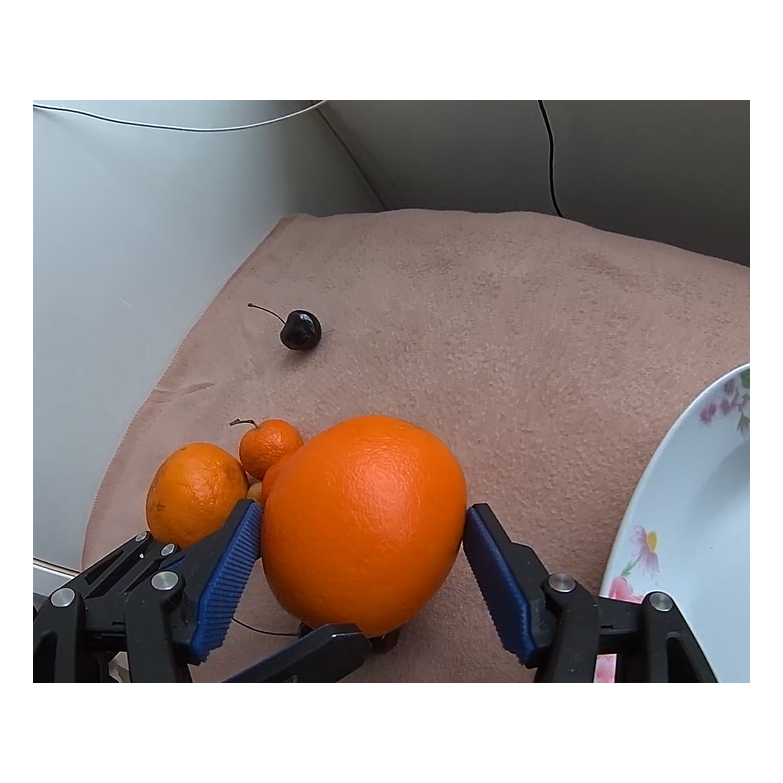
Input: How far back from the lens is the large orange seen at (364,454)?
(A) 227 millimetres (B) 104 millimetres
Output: B
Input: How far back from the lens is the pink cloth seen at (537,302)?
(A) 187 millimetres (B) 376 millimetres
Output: A
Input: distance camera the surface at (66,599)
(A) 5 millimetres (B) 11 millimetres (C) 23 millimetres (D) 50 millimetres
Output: D
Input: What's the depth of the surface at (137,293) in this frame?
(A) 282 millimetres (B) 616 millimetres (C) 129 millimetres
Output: A
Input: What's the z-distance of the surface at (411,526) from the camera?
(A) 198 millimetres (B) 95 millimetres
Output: B
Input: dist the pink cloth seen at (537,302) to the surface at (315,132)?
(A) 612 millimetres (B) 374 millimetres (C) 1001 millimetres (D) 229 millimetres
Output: B
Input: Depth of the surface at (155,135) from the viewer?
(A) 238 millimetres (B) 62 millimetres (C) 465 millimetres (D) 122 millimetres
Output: A
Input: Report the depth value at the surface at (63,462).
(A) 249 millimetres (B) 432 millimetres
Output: A
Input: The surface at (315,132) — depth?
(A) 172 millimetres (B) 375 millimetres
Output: B
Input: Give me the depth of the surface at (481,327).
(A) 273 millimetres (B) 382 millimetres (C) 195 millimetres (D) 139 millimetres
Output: C
